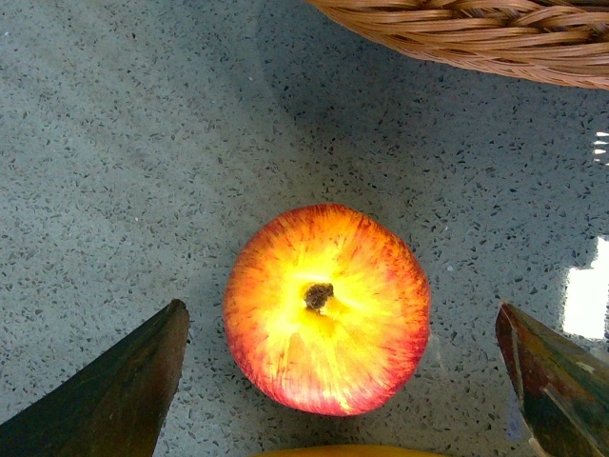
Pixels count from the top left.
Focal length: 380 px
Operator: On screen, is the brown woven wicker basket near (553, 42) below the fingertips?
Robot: no
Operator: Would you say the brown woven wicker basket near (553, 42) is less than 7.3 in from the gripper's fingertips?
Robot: yes
